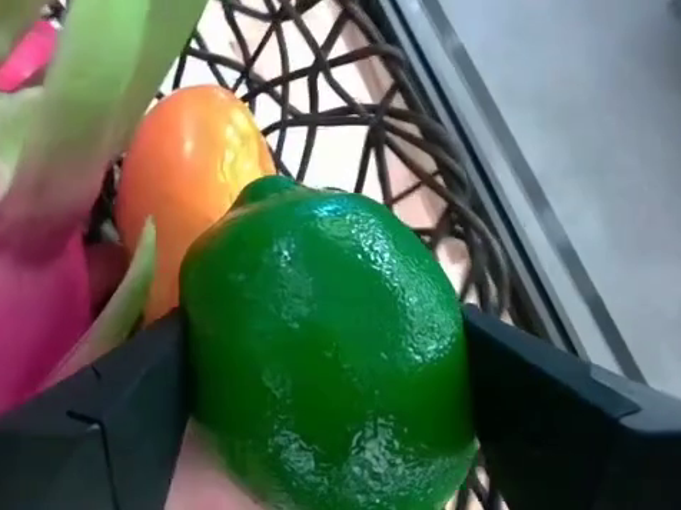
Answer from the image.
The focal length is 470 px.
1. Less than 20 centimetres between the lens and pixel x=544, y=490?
Yes.
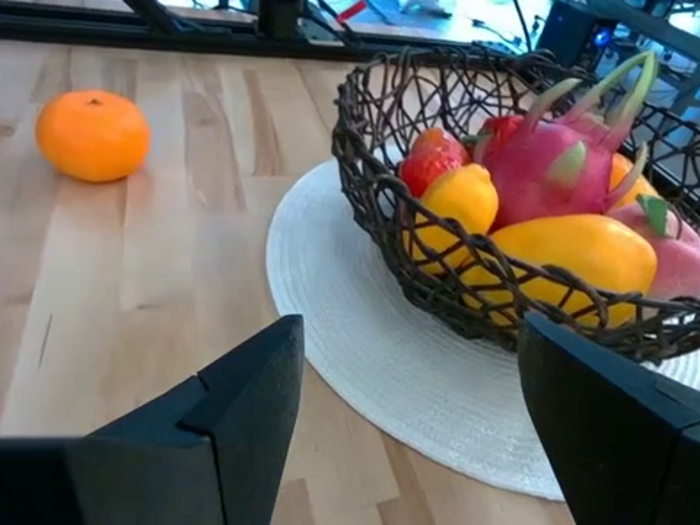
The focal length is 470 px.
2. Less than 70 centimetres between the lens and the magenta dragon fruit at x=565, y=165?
Yes.
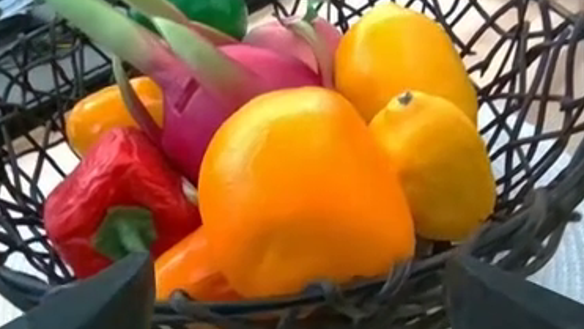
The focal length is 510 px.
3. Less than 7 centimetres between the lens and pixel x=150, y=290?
No.
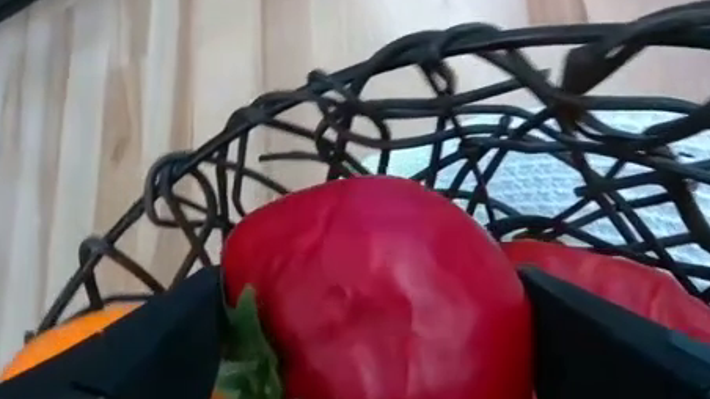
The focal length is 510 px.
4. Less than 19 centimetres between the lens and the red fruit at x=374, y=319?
Yes.
